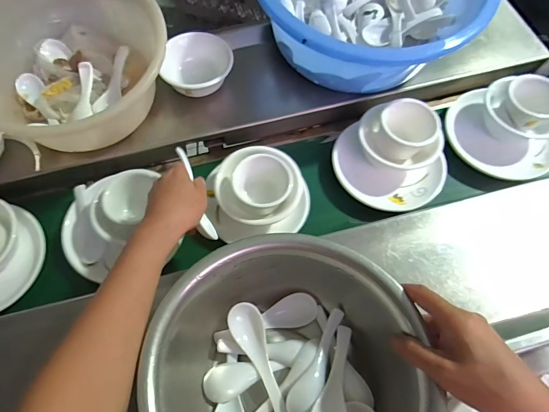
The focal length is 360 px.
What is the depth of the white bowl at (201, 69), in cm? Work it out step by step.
Opposite edges: (161, 64), (233, 64)
True size ≈ 10.7 cm
Size in pixels = 233 − 161 = 72 px
Depth = focal length × true size ÷ size in pixels = 360 × 10.7 ÷ 72 = 53.5 cm
